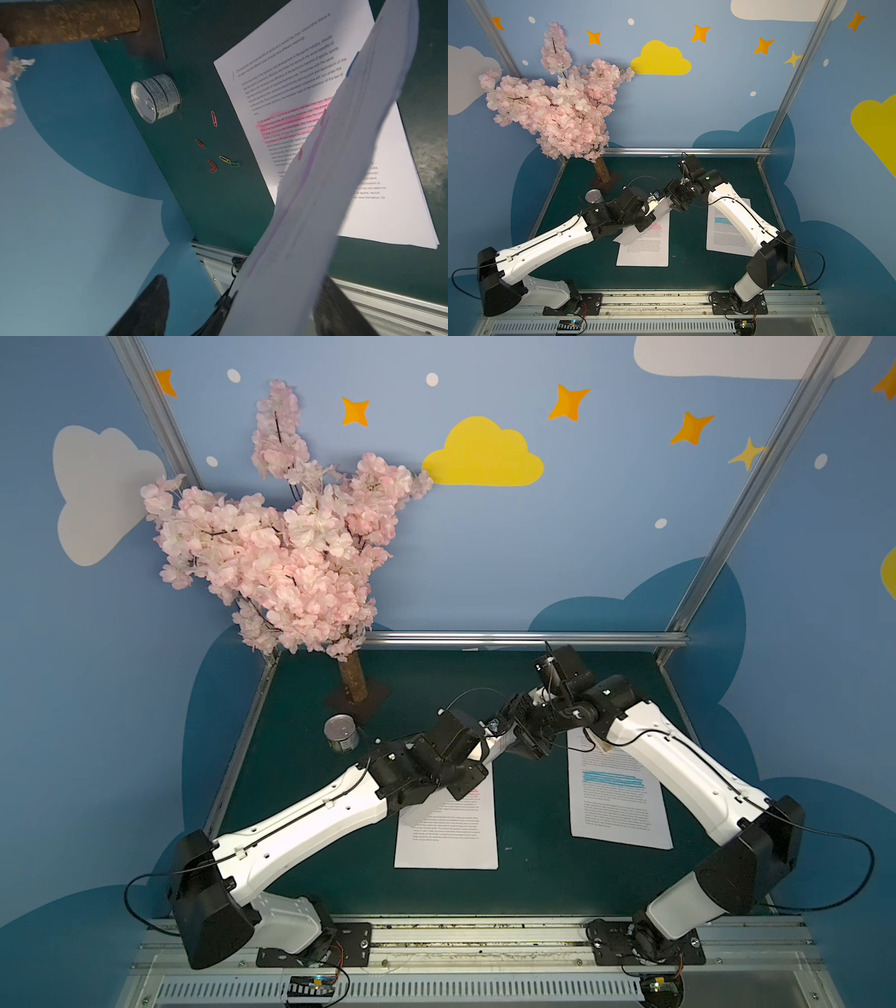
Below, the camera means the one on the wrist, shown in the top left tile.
Q1. Could you tell me the width of the can seen at (x=155, y=97)?
[A] 9.4cm
[B] 4.6cm
[C] 19.2cm
A1. [A] 9.4cm

Q2. distance from the pink-marked document seen at (x=298, y=73) to the can seen at (x=155, y=97)?
[A] 12.2cm
[B] 26.1cm
A2. [B] 26.1cm

Q3. What's the depth of the can seen at (x=155, y=97) in this frame?
[A] 28.5cm
[B] 41.9cm
[C] 61.7cm
A3. [B] 41.9cm

